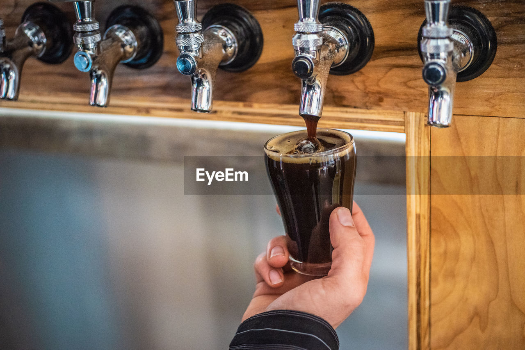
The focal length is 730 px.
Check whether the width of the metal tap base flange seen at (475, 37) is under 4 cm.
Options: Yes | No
No
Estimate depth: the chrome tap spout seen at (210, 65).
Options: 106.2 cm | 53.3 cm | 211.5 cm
53.3 cm
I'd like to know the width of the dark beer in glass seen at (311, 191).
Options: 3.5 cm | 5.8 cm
5.8 cm
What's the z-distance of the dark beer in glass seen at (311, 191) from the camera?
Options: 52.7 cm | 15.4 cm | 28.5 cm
52.7 cm
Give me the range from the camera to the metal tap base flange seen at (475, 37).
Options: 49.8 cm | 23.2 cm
49.8 cm
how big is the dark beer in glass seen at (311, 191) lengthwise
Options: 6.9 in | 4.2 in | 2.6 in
4.2 in
